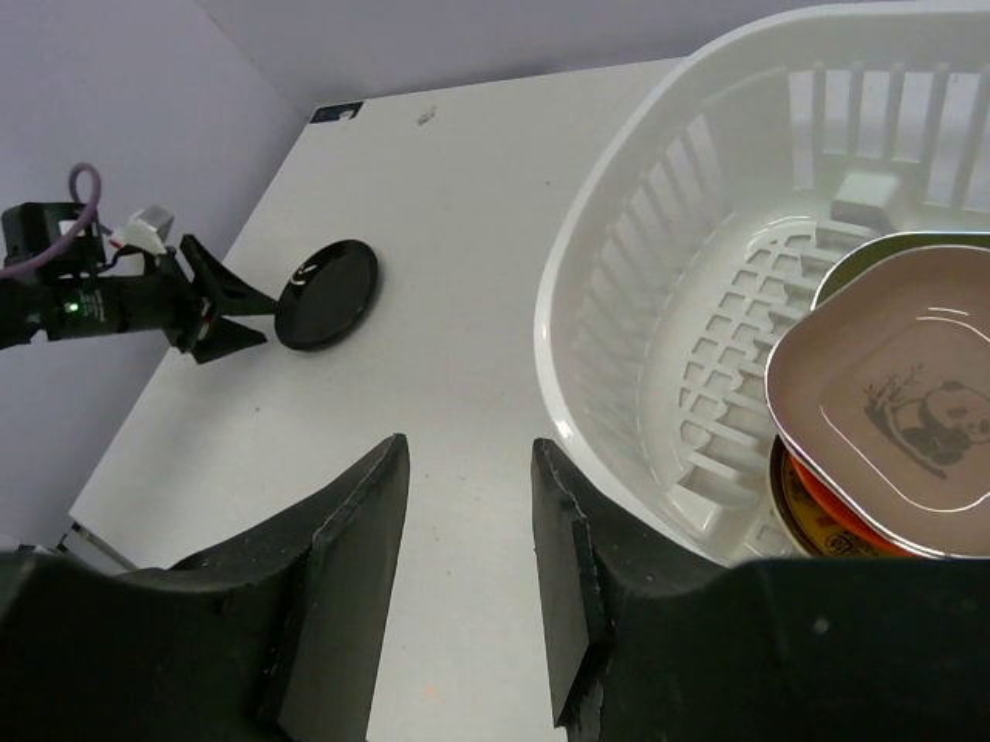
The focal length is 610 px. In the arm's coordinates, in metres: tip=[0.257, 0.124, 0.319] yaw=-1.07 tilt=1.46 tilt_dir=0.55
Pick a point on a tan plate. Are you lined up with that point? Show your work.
Tan plate: at (899, 402)
Where the gripper would land if lowered straight down: (705, 637)
Error right in the image: about 0.131 m
Error up in the image: about 0.092 m
Image right, in the arm's axes = (cos(yaw), sin(yaw)) = (cos(-1.07), sin(-1.07)) = (0.480, -0.877)
Image up, in the arm's axes = (-sin(yaw), cos(yaw)) = (0.877, 0.480)
Move = error right * image right + error up * image up = 0.131 * (0.480, -0.877) + 0.092 * (0.877, 0.480) = (0.144, -0.071) m
New position = tip + move = (0.257, 0.124) + (0.144, -0.071) = (0.401, 0.053) m
Length of the move = sqrt(0.144^2 + (-0.071)^2) = 0.161 m
Lined up (within 0.02 m)? 0.161 >= 0.02, so no
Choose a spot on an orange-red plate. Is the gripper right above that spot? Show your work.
Orange-red plate: at (823, 501)
Where the gripper would land if lowered straight down: (705, 637)
Error right in the image: about 0.083 m
Error up in the image: about 0.048 m
Image right, in the arm's axes = (cos(yaw), sin(yaw)) = (cos(-1.07), sin(-1.07)) = (0.480, -0.877)
Image up, in the arm's axes = (-sin(yaw), cos(yaw)) = (0.877, 0.480)
Move = error right * image right + error up * image up = 0.083 * (0.480, -0.877) + 0.048 * (0.877, 0.480) = (0.082, -0.050) m
New position = tip + move = (0.257, 0.124) + (0.082, -0.050) = (0.339, 0.074) m
Length of the move = sqrt(0.082^2 + (-0.050)^2) = 0.096 m
Lined up (within 0.02 m)? 0.096 >= 0.02, so no
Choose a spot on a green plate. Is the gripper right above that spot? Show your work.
Green plate: at (888, 246)
Where the gripper would land if lowered straight down: (705, 637)
Error right in the image: about 0.154 m
Error up in the image: about 0.186 m
Image right, in the arm's axes = (cos(yaw), sin(yaw)) = (cos(-1.07), sin(-1.07)) = (0.480, -0.877)
Image up, in the arm's axes = (-sin(yaw), cos(yaw)) = (0.877, 0.480)
Move = error right * image right + error up * image up = 0.154 * (0.480, -0.877) + 0.186 * (0.877, 0.480) = (0.237, -0.046) m
New position = tip + move = (0.257, 0.124) + (0.237, -0.046) = (0.494, 0.078) m
Length of the move = sqrt(0.237^2 + (-0.046)^2) = 0.241 m
Lined up (within 0.02 m)? 0.241 >= 0.02, so no
